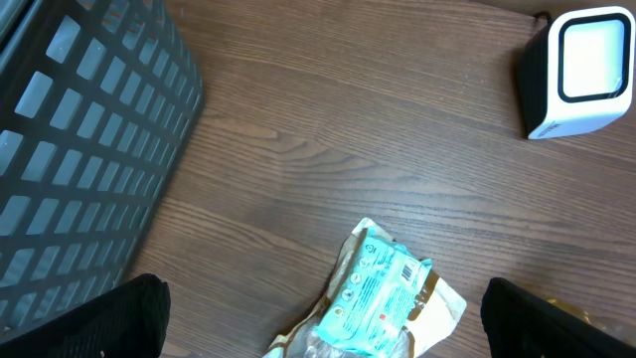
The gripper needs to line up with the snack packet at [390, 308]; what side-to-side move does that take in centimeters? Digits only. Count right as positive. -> 7.3
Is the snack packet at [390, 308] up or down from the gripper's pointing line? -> down
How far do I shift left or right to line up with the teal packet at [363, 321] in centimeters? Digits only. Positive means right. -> 4.5
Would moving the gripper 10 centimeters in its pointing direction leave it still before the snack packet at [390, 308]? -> yes
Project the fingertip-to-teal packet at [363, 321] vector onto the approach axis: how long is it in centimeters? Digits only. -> 16.2
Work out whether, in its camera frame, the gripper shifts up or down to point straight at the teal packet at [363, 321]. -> down
